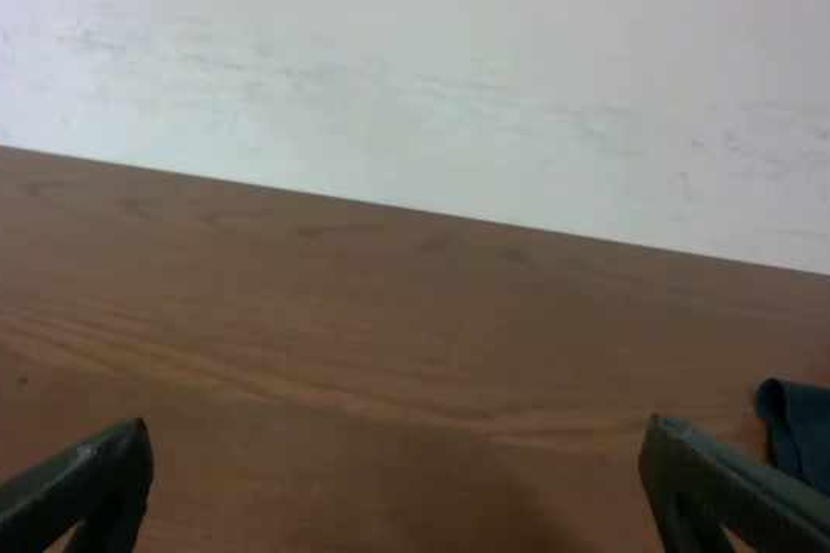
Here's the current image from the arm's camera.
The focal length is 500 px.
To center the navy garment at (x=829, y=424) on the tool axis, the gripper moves 29 cm right and 16 cm down.
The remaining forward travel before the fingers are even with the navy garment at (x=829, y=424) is 19 cm.
